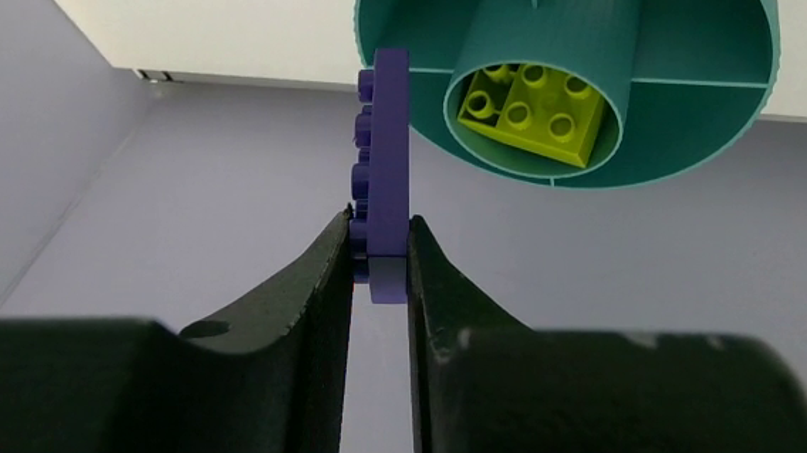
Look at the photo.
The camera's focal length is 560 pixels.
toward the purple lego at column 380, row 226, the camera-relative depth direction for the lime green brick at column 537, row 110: closer
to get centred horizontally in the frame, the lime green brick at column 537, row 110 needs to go left.
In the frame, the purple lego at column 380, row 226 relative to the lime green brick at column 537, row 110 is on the left.
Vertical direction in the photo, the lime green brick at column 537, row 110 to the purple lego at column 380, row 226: down.
